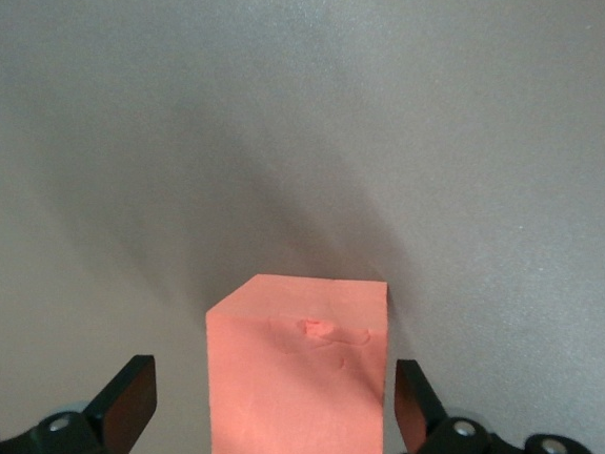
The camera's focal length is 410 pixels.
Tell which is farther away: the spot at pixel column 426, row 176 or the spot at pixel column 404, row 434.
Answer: spot at pixel column 426, row 176
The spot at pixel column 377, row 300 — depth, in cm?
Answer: 15.9
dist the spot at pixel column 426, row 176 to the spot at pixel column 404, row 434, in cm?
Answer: 10.2
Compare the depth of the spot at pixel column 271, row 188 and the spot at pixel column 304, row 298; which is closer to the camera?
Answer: spot at pixel column 304, row 298
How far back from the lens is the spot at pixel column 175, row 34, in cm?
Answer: 19.0
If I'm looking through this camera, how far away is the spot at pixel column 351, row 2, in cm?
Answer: 17.3
